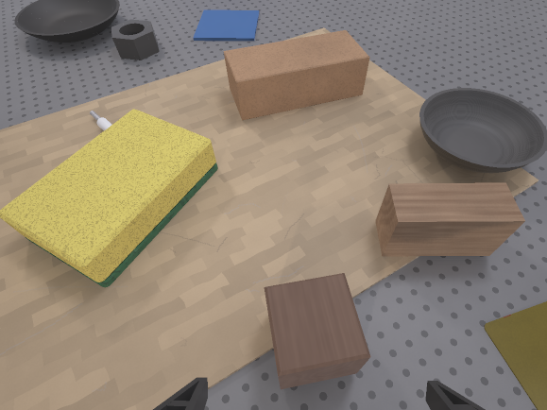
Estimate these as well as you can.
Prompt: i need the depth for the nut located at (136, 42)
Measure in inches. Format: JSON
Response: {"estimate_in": 13.1}

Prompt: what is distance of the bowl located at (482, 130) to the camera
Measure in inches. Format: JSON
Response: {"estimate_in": 9.9}

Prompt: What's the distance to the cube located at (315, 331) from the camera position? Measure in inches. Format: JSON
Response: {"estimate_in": 5.2}

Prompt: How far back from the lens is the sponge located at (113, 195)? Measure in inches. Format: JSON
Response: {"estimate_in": 7.6}

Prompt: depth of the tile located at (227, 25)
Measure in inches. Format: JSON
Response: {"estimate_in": 14.9}

